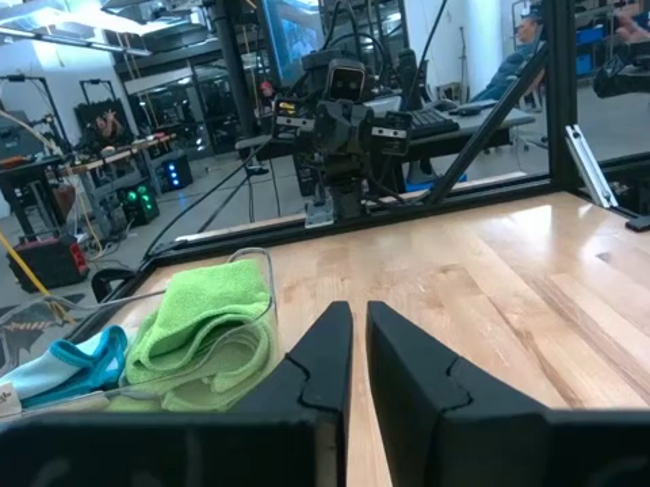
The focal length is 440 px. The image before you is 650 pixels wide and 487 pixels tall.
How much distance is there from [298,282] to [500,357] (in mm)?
306

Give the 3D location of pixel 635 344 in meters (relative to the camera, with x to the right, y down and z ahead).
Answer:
(0.254, 0.082, 0.357)

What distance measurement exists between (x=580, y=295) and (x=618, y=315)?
46mm

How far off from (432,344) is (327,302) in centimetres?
46.2

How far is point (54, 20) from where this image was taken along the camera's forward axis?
14.468 ft

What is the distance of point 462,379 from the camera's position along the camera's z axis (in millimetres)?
66

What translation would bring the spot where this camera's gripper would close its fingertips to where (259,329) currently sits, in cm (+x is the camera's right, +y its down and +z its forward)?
(-5.5, 4.1, 20.1)

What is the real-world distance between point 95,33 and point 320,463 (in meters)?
5.649

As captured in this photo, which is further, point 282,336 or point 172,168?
point 172,168

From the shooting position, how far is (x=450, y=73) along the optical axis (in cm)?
455.1

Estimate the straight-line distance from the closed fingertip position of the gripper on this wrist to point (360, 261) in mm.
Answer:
531

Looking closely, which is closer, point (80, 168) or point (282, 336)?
point (282, 336)

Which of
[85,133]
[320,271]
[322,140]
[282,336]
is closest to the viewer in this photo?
[282,336]

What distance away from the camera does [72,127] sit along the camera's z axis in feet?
15.218

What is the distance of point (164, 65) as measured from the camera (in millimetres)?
4742

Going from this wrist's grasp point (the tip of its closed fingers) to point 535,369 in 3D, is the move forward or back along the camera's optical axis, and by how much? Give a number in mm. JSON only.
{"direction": "forward", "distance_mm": 244}

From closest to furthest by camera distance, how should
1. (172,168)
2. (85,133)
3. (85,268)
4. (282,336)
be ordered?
(282,336) → (85,268) → (85,133) → (172,168)

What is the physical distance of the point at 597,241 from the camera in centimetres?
54.7

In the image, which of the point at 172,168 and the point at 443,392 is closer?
the point at 443,392

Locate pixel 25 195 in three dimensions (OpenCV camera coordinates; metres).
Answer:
(-2.505, -0.401, 3.598)

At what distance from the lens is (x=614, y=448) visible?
0.117ft

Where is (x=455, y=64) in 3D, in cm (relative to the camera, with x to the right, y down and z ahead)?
(132.8, -182.6, 447.8)

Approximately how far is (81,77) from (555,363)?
18.363ft

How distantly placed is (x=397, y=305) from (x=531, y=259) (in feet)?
0.596

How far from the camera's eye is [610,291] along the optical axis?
436 millimetres

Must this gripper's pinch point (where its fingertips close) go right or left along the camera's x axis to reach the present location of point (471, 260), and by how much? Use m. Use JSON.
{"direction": "right", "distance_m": 0.180}

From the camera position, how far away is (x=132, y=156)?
14.755 ft
